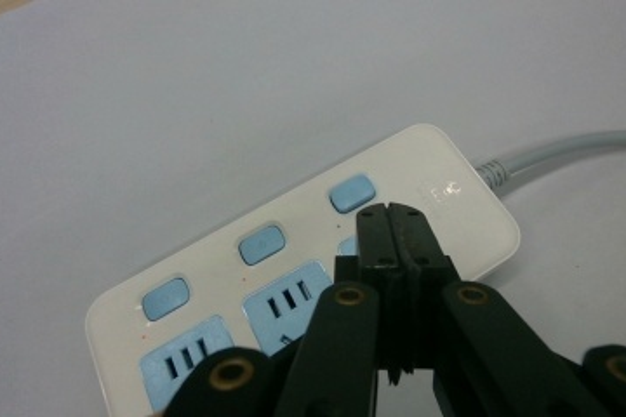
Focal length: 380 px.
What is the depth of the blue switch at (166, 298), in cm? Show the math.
True size ~ 1.8 cm
Opposite edges: (143, 310), (187, 288)
Size in pixels = sqrt((187 - 143)**2 + (310 - 288)**2) = 49 px
Distance = focal length * true size / size in pixels = 380 * 1.8 / 49 = 14.0 cm
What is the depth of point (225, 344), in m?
0.138
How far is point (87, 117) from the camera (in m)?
0.216
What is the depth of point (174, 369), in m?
0.136
